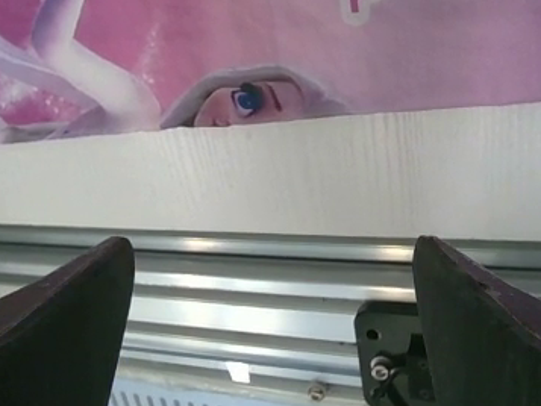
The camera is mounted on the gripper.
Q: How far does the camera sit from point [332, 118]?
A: 28 centimeters
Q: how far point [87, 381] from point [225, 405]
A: 31 centimeters
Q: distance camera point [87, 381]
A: 12 centimeters
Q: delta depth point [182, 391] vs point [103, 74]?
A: 10 centimeters
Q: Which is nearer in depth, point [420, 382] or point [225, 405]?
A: point [420, 382]
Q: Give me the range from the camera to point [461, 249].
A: 30 centimeters
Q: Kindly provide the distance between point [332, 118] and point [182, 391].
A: 23 centimeters
